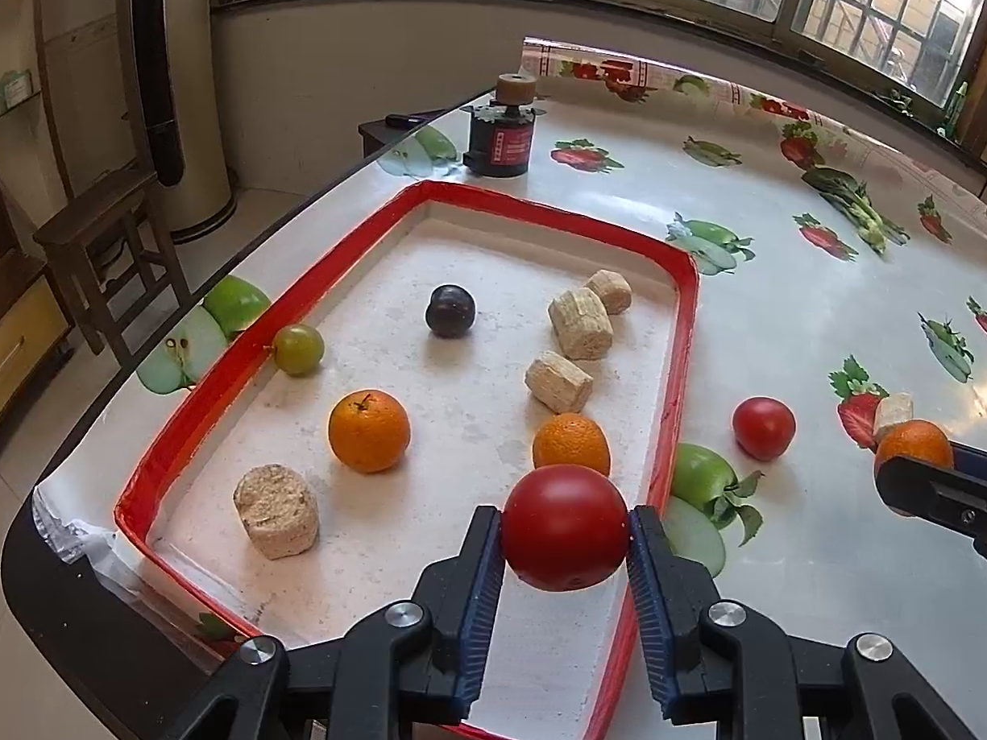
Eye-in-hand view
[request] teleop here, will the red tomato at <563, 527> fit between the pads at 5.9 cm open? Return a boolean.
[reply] True
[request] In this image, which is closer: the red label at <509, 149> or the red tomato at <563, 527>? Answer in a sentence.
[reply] Of the red label at <509, 149> and the red tomato at <563, 527>, nearest the camera position is the red tomato.
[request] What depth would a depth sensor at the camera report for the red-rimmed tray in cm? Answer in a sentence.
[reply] The estimated depth of the red-rimmed tray from the camera is 16.9 cm.
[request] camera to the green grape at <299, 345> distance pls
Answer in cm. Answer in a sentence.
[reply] The depth of the green grape at <299, 345> is 22.1 cm.
